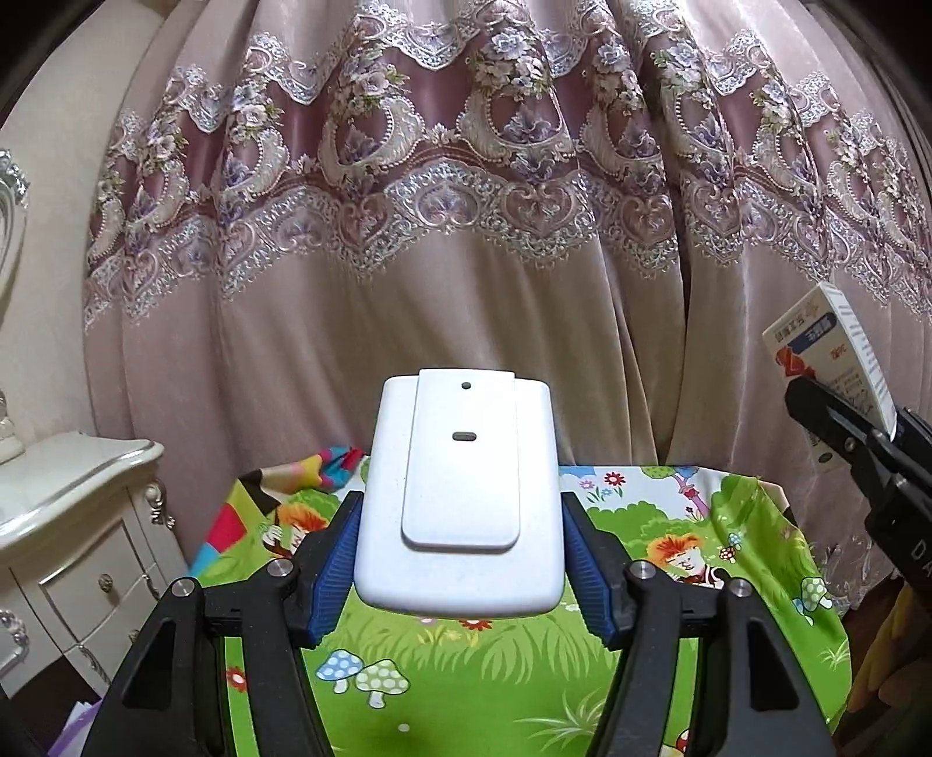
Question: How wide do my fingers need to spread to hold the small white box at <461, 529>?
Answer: Best guess: 59 mm.

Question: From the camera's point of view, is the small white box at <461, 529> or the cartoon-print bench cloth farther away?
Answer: The cartoon-print bench cloth is the more distant one.

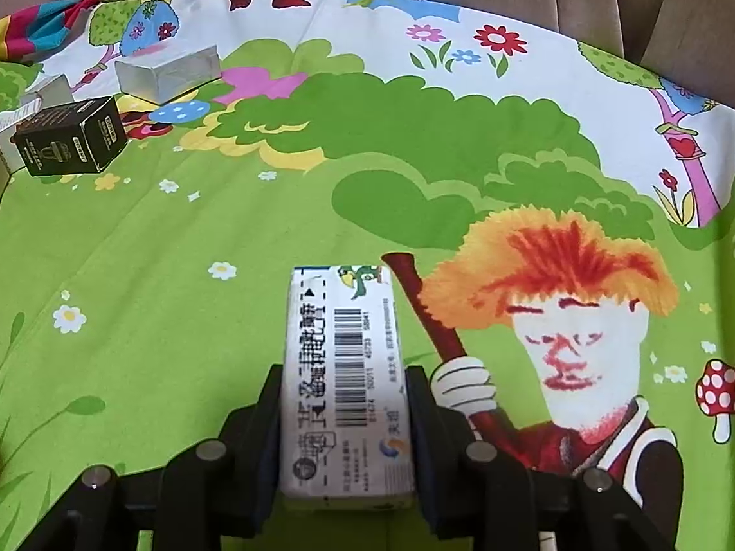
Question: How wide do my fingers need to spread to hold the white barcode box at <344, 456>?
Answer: Best guess: 32 mm.

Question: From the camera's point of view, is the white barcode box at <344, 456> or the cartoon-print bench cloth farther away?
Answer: The cartoon-print bench cloth is the more distant one.

